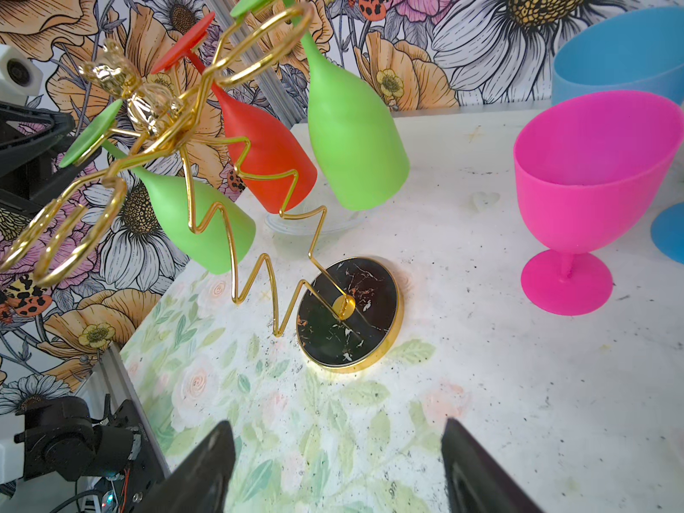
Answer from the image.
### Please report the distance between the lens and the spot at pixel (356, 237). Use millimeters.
478 mm

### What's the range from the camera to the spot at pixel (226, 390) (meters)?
0.431 m

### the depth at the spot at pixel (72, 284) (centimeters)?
59.2 cm

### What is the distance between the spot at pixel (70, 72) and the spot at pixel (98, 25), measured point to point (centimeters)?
9.9 cm

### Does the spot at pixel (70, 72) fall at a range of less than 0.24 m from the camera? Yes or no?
no

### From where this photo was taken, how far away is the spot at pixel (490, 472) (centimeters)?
6.7 cm

